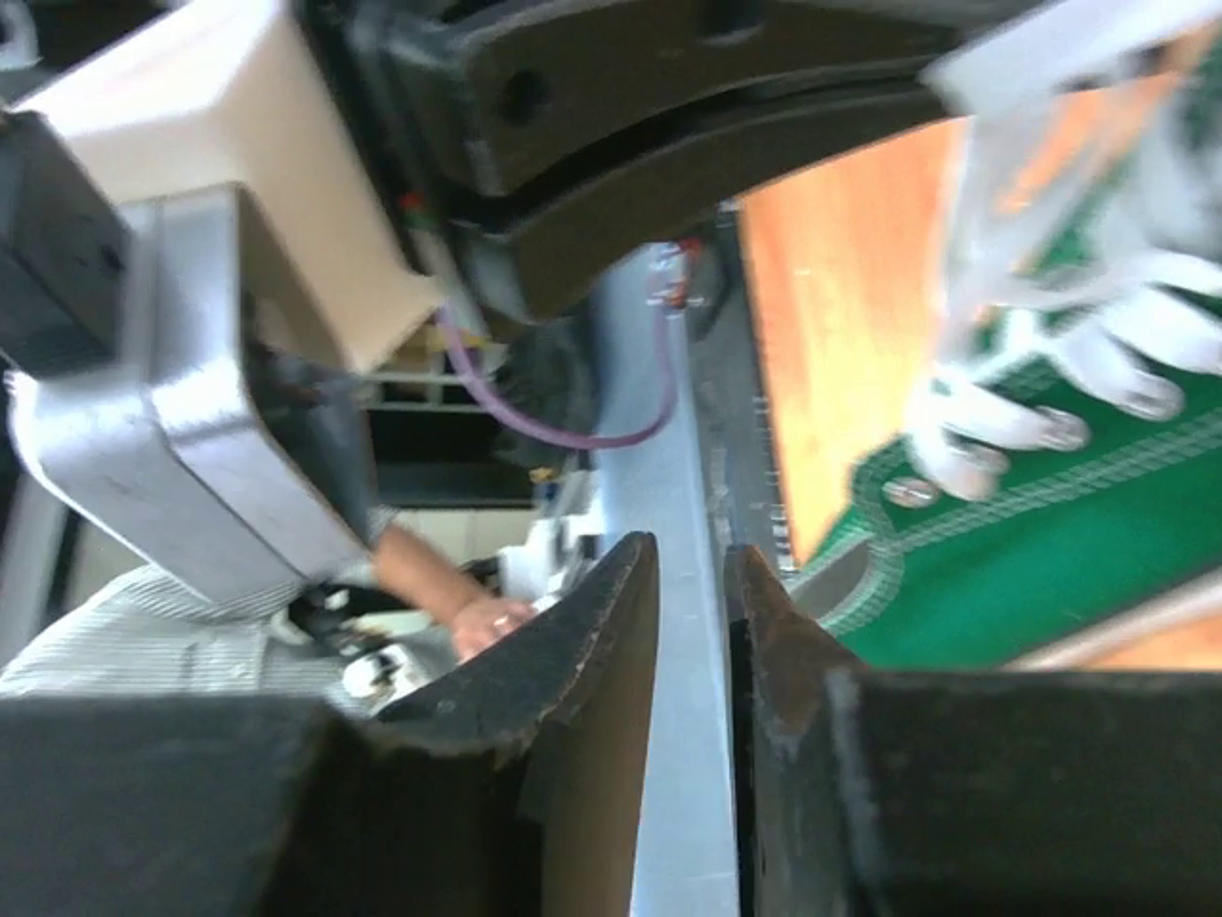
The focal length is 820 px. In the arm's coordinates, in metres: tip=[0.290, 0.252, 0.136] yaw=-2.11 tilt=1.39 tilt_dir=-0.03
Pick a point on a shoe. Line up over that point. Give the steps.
Shoe: at (1142, 533)
Going straight down, the gripper lands at: (1061, 554)
Offset right in the image ≈ 0.019 m
Offset up in the image ≈ 0.004 m
Image right, in the arm's axes = (cos(yaw), sin(yaw)) = (cos(-2.11), sin(-2.11)) = (-0.513, -0.858)
Image up, in the arm's axes = (-sin(yaw), cos(yaw)) = (0.858, -0.513)
Move = offset right × image right + offset up × image up = 0.019 × (-0.513, -0.858) + 0.004 × (0.858, -0.513) = (-0.006, -0.018) m
Goal = tip + move = (0.290, 0.252) + (-0.006, -0.018) = (0.284, 0.234) m
Length of the move = √((-0.006)² + (-0.018)²) = 0.019 m
Lined up already (within 0.02 m)? 0.019 < 0.02, so yes
